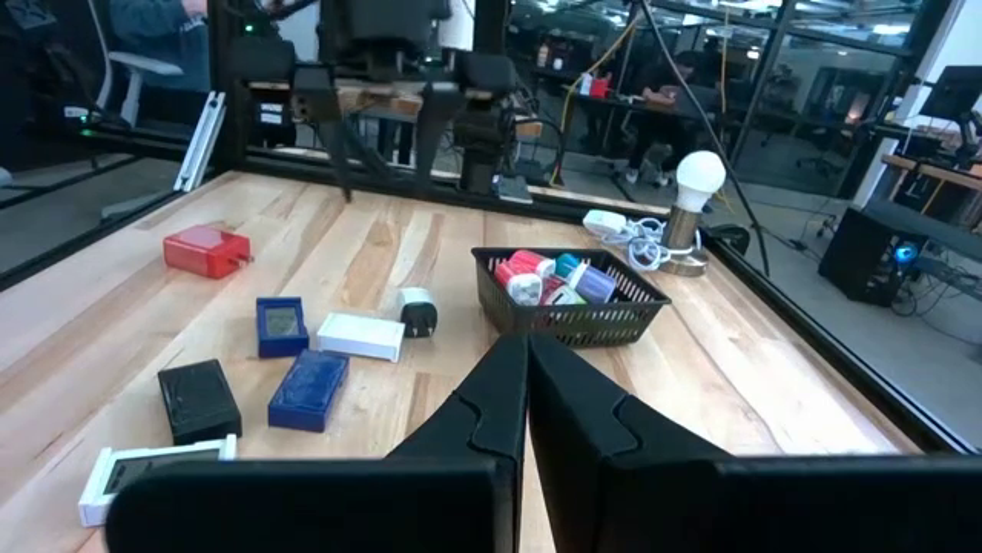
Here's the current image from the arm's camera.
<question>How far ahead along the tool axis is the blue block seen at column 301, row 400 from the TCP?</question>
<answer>16.4 centimeters</answer>
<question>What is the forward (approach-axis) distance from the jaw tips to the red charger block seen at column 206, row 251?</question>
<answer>32.1 centimeters</answer>
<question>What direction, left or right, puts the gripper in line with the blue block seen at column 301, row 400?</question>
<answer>Left</answer>
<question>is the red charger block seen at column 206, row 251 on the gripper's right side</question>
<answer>Nope</answer>
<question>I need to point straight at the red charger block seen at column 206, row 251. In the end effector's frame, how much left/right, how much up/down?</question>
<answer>Left: 26.1 centimeters, down: 7.6 centimeters</answer>
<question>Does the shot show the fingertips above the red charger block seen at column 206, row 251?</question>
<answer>Nope</answer>
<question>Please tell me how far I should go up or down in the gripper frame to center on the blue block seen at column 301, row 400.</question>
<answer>Down: 12.2 centimeters</answer>
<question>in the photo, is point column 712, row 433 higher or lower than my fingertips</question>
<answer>Lower</answer>
